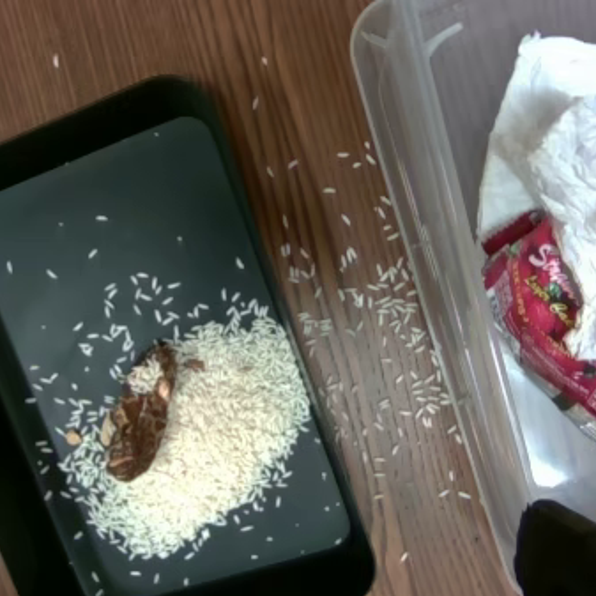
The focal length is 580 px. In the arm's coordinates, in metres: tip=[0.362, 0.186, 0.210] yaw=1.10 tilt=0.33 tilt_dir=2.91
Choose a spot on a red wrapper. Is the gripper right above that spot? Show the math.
Red wrapper: at (529, 282)
Spot straight below the gripper: (278, 330)
Gap right in the picture ≈ 0.118 m
Gap up in the picture ≈ 0.029 m
Picture right, in the arm's axes = (cos(yaw), sin(yaw)) = (cos(1.10), sin(1.10)) = (0.454, 0.891)
Picture up, in the arm's axes = (-sin(yaw), cos(yaw)) = (-0.891, 0.454)
Move = gap right * picture right + gap up * picture up = 0.118 * (0.454, 0.891) + 0.029 * (-0.891, 0.454) = (0.028, 0.118) m
Target = tip + move = (0.362, 0.186) + (0.028, 0.118) = (0.390, 0.304) m
Distance to move = sqrt(0.028^2 + 0.118^2) = 0.121 m
Lined up (within 0.02 m)? 0.121 >= 0.02, so no
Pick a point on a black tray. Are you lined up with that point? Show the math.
Black tray: at (128, 161)
Spot straight below the gripper: (278, 330)
Gap right in the picture ≈ -0.080 m
Gap up in the picture ≈ 0.087 m
Picture right, in the arm's axes = (cos(yaw), sin(yaw)) = (cos(1.10), sin(1.10)) = (0.454, 0.891)
Picture up, in the arm's axes = (-sin(yaw), cos(yaw)) = (-0.891, 0.454)
Move = gap right * picture right + gap up * picture up = -0.080 * (0.454, 0.891) + 0.087 * (-0.891, 0.454) = (-0.114, -0.032) m
Target = tip + move = (0.362, 0.186) + (-0.114, -0.032) = (0.248, 0.154) m
Distance to move = sqrt((-0.114)^2 + (-0.032)^2) = 0.118 m
Lined up (within 0.02 m)? 0.118 >= 0.02, so no
